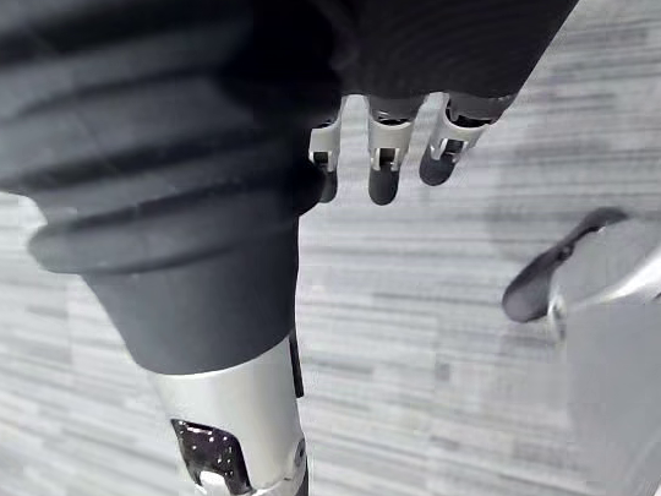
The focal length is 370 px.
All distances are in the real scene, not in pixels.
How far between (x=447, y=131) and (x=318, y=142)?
5.2 centimetres

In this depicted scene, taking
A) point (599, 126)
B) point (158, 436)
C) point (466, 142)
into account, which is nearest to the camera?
point (466, 142)

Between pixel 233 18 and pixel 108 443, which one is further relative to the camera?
pixel 108 443

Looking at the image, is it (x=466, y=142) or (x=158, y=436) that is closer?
(x=466, y=142)

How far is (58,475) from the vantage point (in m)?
1.035

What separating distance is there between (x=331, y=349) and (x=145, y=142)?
675 mm

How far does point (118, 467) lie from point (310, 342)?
0.695m

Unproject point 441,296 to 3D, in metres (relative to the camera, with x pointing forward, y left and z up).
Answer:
(0.610, -0.182, -0.081)

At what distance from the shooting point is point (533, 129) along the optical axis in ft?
1.856

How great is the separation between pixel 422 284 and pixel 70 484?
118.1 cm

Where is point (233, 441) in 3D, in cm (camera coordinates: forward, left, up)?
(6.7, 1.8, -3.6)

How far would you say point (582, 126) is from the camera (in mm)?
545

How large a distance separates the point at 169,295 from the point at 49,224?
1.7cm

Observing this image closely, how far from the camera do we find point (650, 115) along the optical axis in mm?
518

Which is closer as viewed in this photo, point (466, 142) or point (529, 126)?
point (466, 142)

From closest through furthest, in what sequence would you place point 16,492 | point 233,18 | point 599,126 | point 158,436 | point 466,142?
point 233,18
point 466,142
point 599,126
point 158,436
point 16,492

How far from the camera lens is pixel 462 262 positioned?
0.598 m

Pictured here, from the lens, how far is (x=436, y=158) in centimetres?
15.1

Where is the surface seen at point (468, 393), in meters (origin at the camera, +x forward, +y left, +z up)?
(0.595, -0.225, -0.238)

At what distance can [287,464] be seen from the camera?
0.077 m

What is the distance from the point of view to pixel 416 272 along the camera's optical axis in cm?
62.5

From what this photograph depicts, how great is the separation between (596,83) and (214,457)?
0.667 metres

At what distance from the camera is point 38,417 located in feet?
3.516
